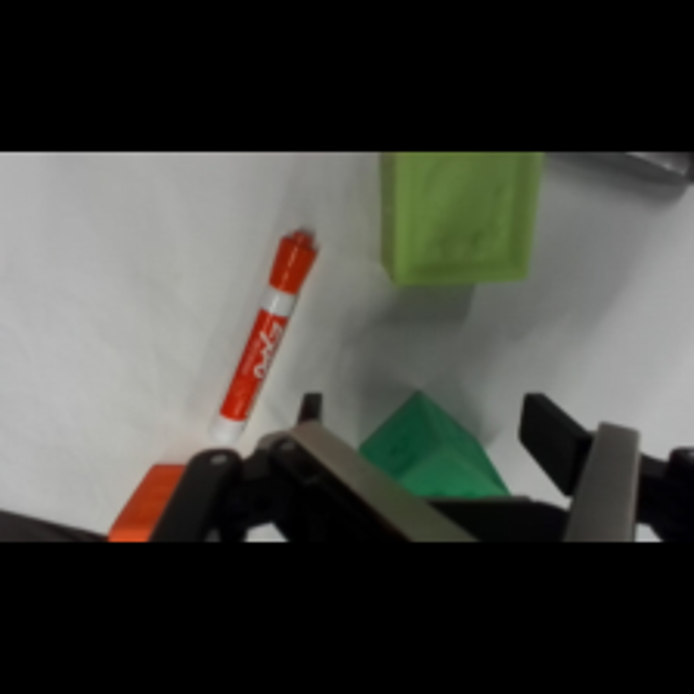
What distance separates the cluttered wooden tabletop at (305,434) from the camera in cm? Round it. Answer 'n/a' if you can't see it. n/a
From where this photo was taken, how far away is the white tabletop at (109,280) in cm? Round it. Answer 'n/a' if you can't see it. Roughly 19 centimeters from the viewpoint.
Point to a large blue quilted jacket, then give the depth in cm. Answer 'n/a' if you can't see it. n/a
